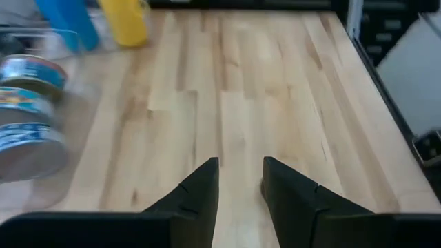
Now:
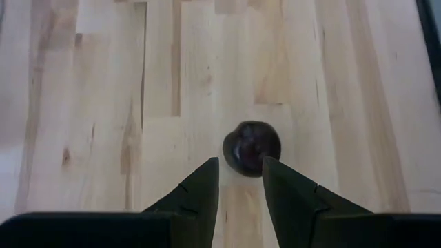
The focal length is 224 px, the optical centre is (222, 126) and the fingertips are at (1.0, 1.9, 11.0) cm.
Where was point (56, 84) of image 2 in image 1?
[131, 143]
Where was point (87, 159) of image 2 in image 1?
[151, 198]
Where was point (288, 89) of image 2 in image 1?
[302, 148]
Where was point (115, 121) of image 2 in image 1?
[173, 170]
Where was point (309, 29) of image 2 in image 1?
[311, 111]
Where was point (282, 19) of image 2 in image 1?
[292, 103]
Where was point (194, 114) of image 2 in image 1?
[233, 165]
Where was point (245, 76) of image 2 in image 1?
[269, 140]
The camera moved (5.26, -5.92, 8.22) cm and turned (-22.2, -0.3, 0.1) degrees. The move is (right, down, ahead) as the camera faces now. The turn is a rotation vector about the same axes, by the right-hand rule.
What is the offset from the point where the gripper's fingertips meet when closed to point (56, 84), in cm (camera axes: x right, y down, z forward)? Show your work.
Match in image 1: (131, 143)
Lens distortion: small
With the camera's turn undone = (131, 143) rotated by (22.2, 0.3, -0.1) degrees = (128, 54)
Shift in x = 128 − 56 = 72 px
Pixels from centre = 128 − 222 = -94 px
Depth = (focal length × move right − pixels from centre × move ahead) ÷ shift = (224 × 5.26 − (-94) × 8.22) ÷ 72 = (1178.24 − (-772.68)) ÷ 72 = 1950.92 ÷ 72 = 27.1 cm
Right of the camera ≈ -20.4 cm
Down from the camera ≈ -5.1 cm
From the fingertips = (right, down, depth) − fingertips = (-20.4, -5.1, 27.1) − (1.0, 1.9, 11.0) = (-21.4, -7.0, 16.1) cm
Between the fingers? no
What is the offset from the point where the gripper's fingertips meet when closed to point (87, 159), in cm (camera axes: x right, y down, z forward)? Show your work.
Match in image 1: (151, 198)
Lens distortion: small
With the camera's turn undone = (151, 198) rotated by (22.2, 0.3, -0.1) degrees = (156, 109)
Shift in x = 156 − 87 = 69 px
Pixels from centre = 156 − 222 = -66 px
Depth = (focal length × move right − pixels from centre × move ahead) ÷ shift = (224 × 5.26 − (-66) × 8.22) ÷ 69 = (1178.24 − (-542.52)) ÷ 69 = 1720.76 ÷ 69 = 24.9 cm
Right of the camera ≈ -15.2 cm
Down from the camera ≈ 3.8 cm
From the fingertips = (right, down, depth) − fingertips = (-15.2, 3.8, 24.9) − (1.0, 1.9, 11.0) = (-16.2, 1.9, 13.9) cm
Between the fingers? no
